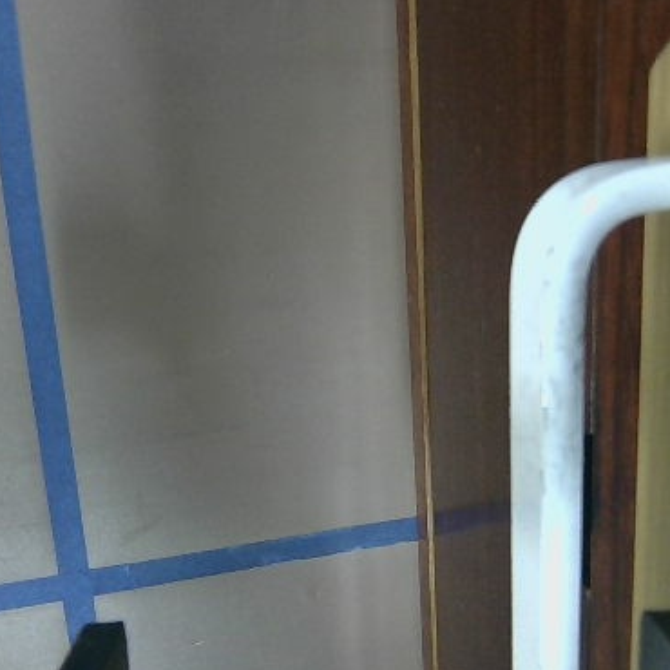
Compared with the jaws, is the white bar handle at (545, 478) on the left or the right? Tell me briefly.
Pretty sure it's right.
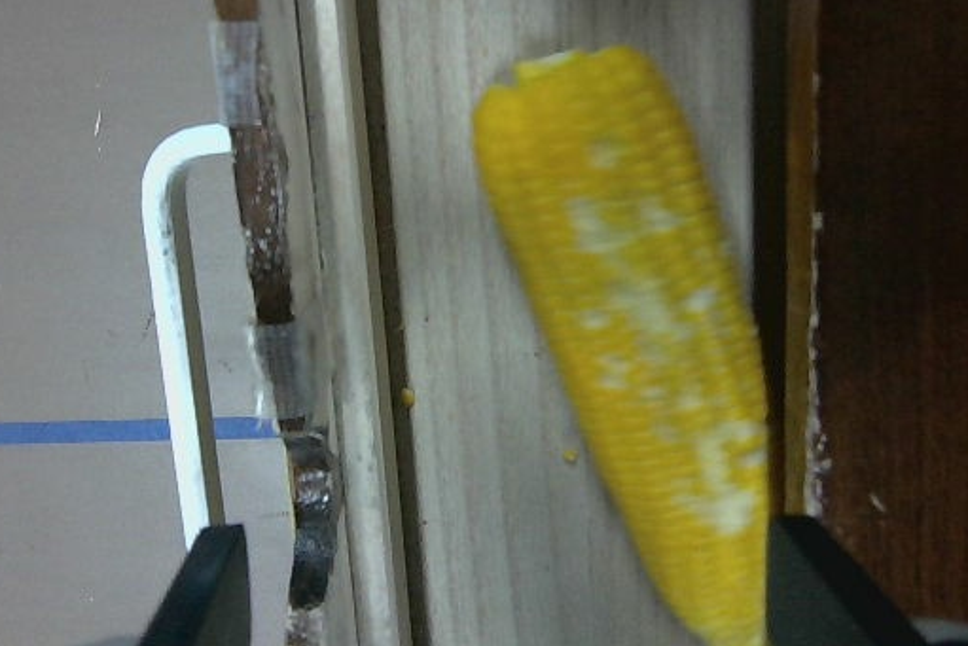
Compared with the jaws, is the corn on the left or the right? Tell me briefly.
Pretty sure it's right.
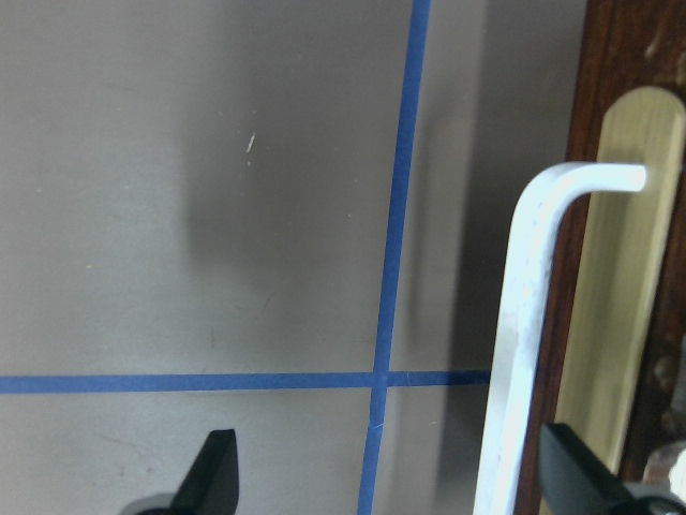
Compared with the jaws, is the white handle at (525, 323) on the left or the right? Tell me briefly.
Pretty sure it's right.
